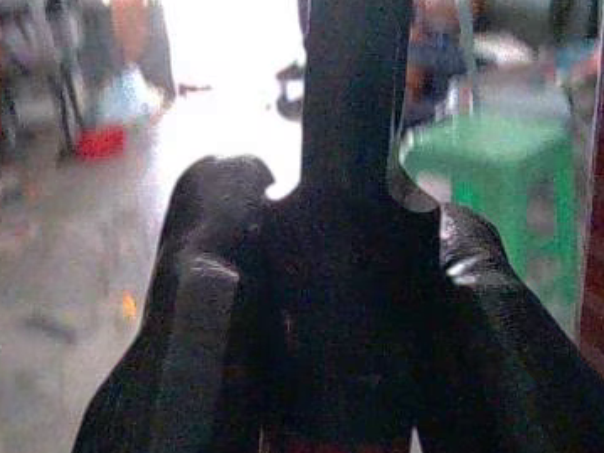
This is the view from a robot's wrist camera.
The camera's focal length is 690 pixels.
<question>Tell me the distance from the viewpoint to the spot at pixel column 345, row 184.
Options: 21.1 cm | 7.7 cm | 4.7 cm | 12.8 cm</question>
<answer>7.7 cm</answer>
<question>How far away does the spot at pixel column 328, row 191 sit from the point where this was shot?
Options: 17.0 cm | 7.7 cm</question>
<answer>7.7 cm</answer>
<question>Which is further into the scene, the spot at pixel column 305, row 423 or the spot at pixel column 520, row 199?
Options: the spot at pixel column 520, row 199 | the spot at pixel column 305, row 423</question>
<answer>the spot at pixel column 520, row 199</answer>
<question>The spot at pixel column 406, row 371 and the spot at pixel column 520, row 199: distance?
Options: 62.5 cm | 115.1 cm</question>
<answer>115.1 cm</answer>
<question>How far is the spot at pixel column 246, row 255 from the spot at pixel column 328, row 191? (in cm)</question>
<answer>1.3 cm</answer>
